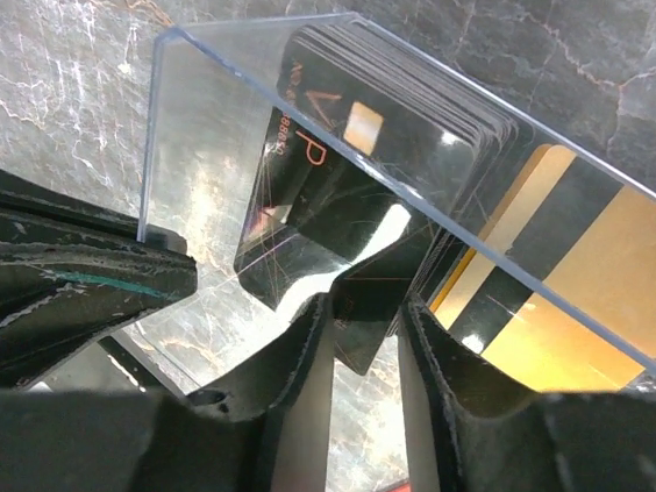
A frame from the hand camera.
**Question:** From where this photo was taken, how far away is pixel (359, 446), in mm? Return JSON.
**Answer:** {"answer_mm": 224}

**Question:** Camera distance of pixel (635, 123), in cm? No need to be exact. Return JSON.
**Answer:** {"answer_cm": 11}

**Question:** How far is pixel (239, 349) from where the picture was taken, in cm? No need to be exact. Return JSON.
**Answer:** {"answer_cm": 25}

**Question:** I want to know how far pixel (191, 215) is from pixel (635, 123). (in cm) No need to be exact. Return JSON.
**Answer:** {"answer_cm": 17}

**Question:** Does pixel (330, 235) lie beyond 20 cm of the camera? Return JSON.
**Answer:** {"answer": false}

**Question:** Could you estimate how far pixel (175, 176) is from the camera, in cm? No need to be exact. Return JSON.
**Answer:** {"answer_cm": 22}

